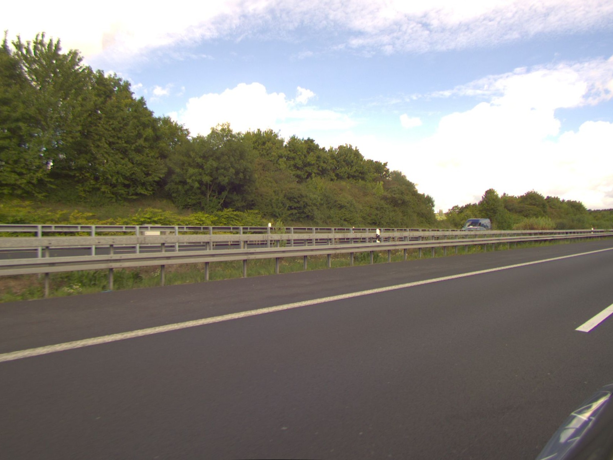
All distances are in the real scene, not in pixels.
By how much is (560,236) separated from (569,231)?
37.5 feet

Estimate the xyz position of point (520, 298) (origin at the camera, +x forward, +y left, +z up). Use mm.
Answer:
(8227, -4395, -1363)

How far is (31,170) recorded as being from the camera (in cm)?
2589

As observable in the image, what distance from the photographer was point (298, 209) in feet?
137

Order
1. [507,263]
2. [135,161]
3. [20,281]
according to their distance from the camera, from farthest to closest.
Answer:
[135,161] → [507,263] → [20,281]

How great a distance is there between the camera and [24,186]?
26040 mm

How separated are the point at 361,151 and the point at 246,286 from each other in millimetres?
56221

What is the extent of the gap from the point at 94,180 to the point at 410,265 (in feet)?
87.1

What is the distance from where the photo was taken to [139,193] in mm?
33070

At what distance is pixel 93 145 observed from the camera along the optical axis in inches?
1097

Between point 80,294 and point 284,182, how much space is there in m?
36.6

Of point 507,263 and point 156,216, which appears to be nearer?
point 507,263

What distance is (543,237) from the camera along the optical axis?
102 ft

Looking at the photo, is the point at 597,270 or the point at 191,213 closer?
the point at 597,270

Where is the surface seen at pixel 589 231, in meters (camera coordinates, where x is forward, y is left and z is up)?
(43.52, -30.44, -0.12)

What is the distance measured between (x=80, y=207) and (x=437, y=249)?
2575 cm

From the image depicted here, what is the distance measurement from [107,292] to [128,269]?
3.19 meters

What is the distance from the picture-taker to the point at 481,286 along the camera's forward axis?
31.7 ft

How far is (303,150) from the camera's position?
52.3 meters

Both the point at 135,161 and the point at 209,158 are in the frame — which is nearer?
the point at 135,161

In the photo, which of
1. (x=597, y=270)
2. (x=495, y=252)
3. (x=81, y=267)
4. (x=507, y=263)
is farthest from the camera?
(x=495, y=252)

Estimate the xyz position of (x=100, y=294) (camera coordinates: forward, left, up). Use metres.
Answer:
(7.62, 4.28, -1.29)

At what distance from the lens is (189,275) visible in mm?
10714
